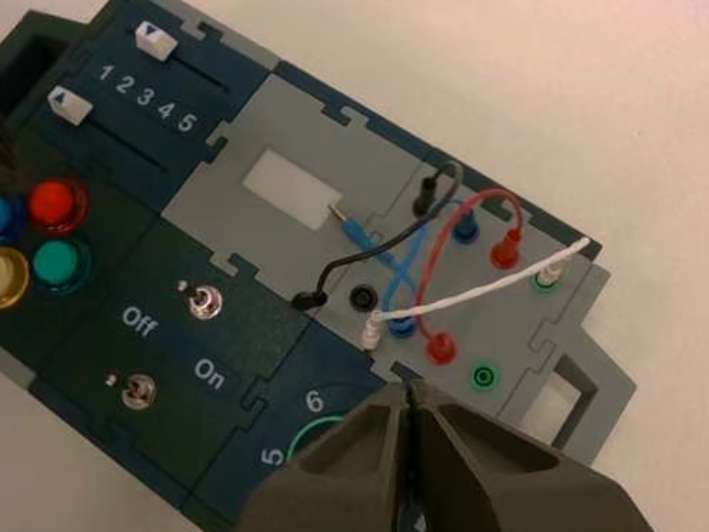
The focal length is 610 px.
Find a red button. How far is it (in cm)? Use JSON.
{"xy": [59, 196], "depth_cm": 31.5}
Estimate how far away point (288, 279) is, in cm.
30.4
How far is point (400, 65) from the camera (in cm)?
42.6
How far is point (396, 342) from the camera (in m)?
0.29
